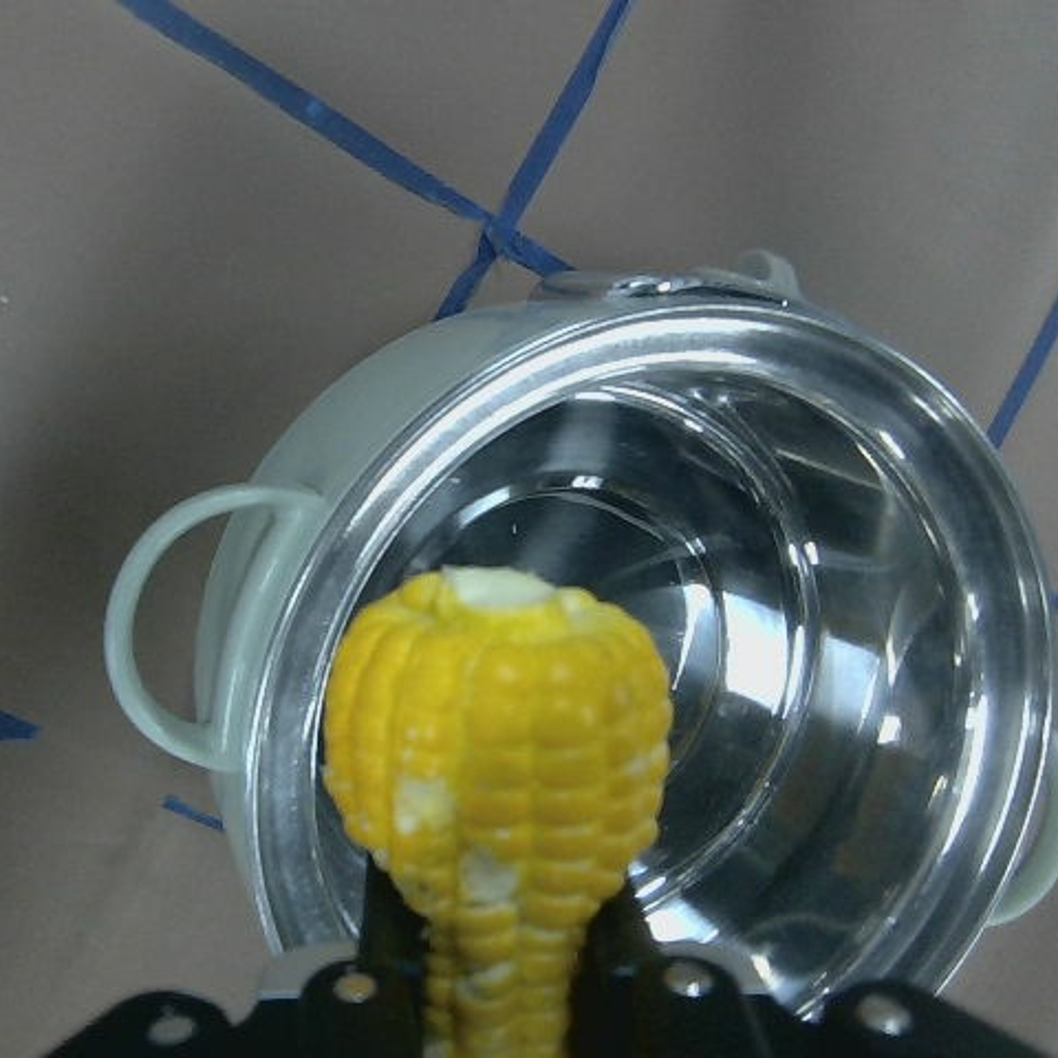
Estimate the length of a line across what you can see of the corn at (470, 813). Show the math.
Real size ≈ 4.1 cm
Edge pixels: (340, 813), (655, 813)
Size in the image = 655 − 340 = 315 px
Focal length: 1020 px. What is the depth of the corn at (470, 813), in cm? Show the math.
Distance from the camera = focal length × real size / size in the image = 1020 × 4.1 / 315 = 13.3 cm
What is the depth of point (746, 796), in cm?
37.4
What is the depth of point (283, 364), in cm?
36.3
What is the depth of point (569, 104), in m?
0.377
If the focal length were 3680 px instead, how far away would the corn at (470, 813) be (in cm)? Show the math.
Distance from the camera = focal length × real size / size in the image = 3680 × 4.1 / 315 = 47.9 cm
